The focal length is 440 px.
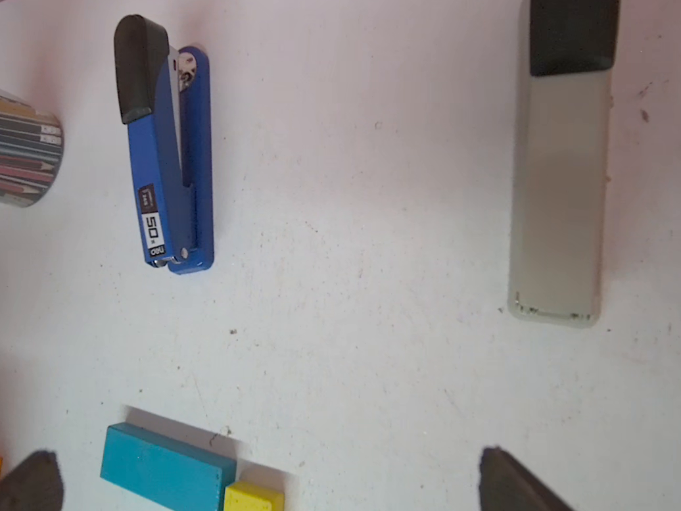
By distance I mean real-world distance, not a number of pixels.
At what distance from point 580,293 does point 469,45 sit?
135mm

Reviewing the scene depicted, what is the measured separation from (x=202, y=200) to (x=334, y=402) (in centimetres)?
14.3

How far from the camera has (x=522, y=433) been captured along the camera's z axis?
212 millimetres

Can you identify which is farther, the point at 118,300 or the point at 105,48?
the point at 105,48

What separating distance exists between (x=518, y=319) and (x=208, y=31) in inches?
10.83

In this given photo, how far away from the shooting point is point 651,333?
201 mm

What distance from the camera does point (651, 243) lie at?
20.4 cm

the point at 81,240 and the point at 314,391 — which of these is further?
the point at 81,240

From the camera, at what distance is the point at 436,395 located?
226 millimetres

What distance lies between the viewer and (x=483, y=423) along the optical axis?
218mm

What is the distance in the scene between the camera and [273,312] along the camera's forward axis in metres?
0.262

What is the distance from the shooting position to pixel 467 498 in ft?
0.708

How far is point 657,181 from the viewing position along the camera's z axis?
20.5 cm

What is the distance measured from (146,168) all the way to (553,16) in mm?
217

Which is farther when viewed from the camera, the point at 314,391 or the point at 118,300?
the point at 118,300

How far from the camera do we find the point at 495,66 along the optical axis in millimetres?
238

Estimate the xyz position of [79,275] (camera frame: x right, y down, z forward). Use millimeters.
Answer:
(-206, 15, 324)

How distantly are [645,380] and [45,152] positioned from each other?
41.3cm

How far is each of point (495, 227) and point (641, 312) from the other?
0.209ft

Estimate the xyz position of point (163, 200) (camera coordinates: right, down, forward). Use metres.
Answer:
(-0.107, -0.031, 0.252)

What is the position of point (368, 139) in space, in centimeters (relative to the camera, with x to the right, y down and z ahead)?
(1.4, -6.3, 25.7)

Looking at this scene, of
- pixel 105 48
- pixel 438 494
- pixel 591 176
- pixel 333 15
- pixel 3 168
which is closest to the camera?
pixel 591 176

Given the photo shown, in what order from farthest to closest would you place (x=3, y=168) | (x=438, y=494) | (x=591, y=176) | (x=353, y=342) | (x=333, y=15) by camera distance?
(x=3, y=168)
(x=333, y=15)
(x=353, y=342)
(x=438, y=494)
(x=591, y=176)
